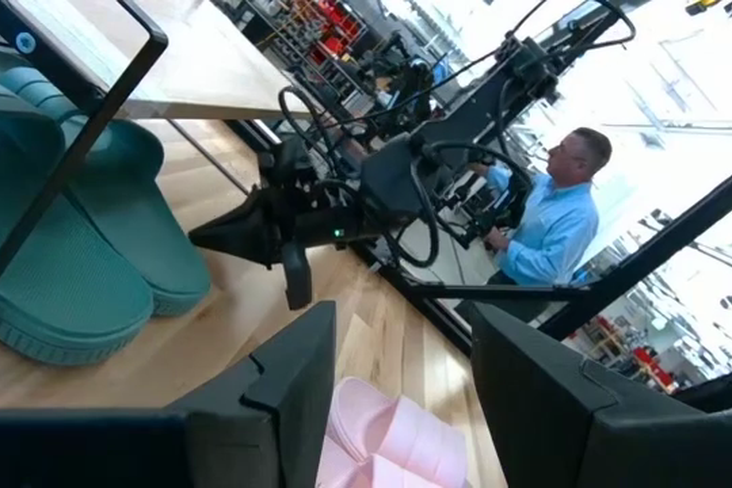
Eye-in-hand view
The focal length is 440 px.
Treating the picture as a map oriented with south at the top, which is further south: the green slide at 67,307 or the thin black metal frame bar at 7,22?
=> the thin black metal frame bar
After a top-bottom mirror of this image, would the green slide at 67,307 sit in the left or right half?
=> left
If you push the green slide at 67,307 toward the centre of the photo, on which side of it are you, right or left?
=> left
